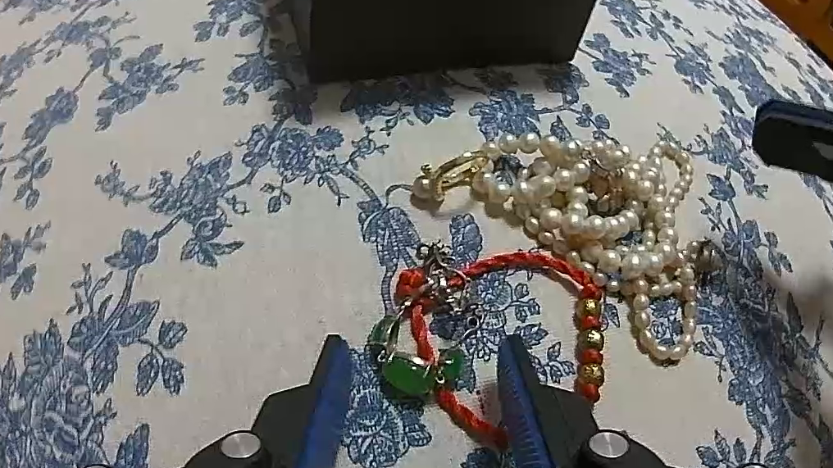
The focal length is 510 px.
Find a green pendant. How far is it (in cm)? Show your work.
Pixel: (410, 374)
Edge pixels: (387, 361), (432, 388)
Apparent size = √((432 - 387)² + (388 - 361)²) = 52 px
True size ≈ 1.3 cm
Depth = focal length × true size / apparent size = 510 × 1.3 / 52 = 12.8 cm
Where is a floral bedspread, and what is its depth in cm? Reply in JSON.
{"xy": [109, 226], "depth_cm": 14.3}
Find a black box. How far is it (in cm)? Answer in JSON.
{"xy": [374, 8], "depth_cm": 17.3}
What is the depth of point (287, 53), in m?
0.21
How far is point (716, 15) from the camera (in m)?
0.32
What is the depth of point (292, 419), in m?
0.09
